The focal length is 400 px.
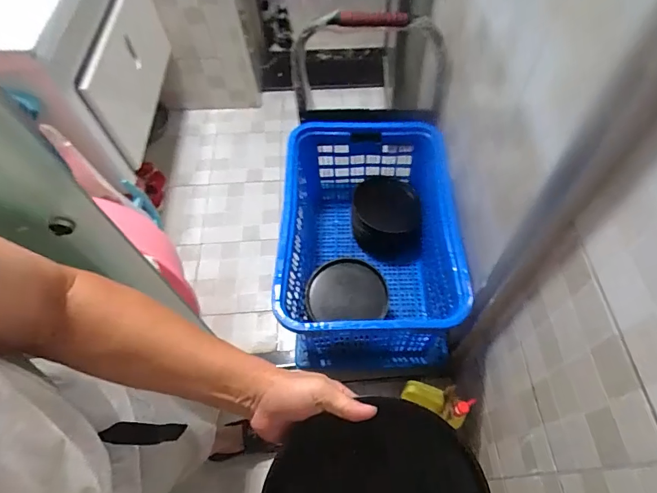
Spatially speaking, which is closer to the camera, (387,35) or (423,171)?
(423,171)

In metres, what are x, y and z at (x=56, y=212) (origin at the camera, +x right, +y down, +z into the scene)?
(-0.330, -0.042, 0.533)

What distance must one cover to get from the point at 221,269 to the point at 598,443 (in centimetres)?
124.3

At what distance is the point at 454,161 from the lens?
4.136 feet

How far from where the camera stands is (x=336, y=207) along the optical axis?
4.688 ft

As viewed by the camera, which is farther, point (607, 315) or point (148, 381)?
point (607, 315)

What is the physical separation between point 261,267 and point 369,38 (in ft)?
3.72

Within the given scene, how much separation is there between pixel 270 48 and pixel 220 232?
2.880 feet

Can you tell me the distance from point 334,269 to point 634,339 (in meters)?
0.80

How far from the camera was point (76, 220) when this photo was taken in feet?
1.80

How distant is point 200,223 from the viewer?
162.5 cm

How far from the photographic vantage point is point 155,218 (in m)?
1.37

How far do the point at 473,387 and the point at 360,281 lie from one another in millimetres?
408

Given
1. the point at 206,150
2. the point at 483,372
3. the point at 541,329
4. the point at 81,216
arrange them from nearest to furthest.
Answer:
the point at 81,216 < the point at 541,329 < the point at 483,372 < the point at 206,150

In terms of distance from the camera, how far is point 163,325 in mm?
442

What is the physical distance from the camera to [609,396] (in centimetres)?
49.8

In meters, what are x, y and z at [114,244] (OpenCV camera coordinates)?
(-0.292, -0.003, 0.591)

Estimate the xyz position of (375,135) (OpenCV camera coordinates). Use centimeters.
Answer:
(14.5, -33.8, 122.3)

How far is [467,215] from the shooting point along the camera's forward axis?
1.34 metres

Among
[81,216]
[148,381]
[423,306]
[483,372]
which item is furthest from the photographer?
[423,306]

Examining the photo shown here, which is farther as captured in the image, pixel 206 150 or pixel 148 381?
pixel 206 150

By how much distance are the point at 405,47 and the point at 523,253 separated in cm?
129.5

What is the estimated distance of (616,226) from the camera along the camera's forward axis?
481 mm
